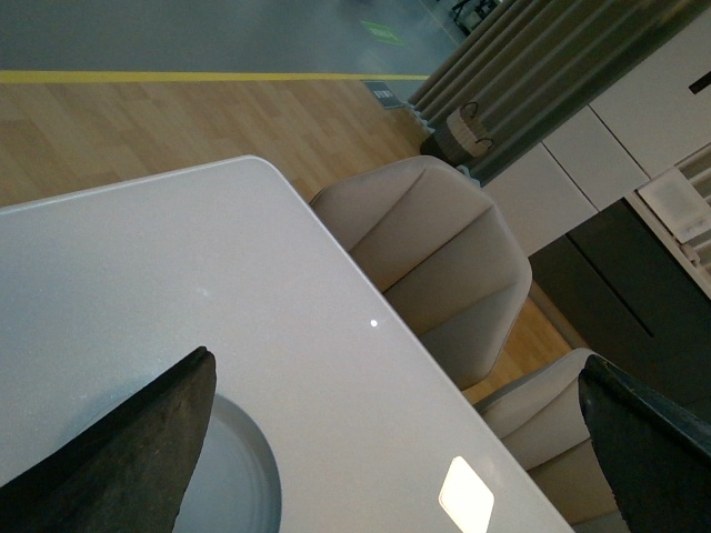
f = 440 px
State whether the plate at [239, 478] appears left or right of the gripper.
left

